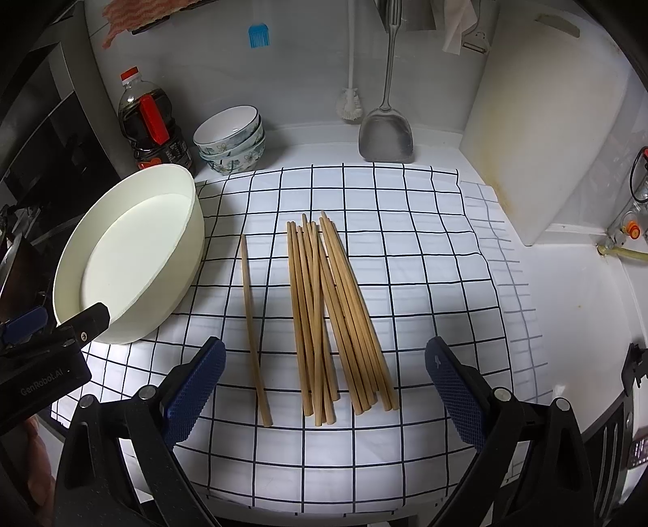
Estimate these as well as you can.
estimated depth of the spot at pixel (286, 320): 264 millimeters
the spot at pixel (148, 155) vs the spot at pixel (456, 102) closest: The spot at pixel (148, 155)
the spot at pixel (211, 325)-the spot at pixel (164, 283) closer to camera: The spot at pixel (164, 283)
distance between the spot at pixel (148, 155) and the spot at pixel (286, 320): 365 millimeters
distance camera to the spot at pixel (495, 371): 219 millimeters
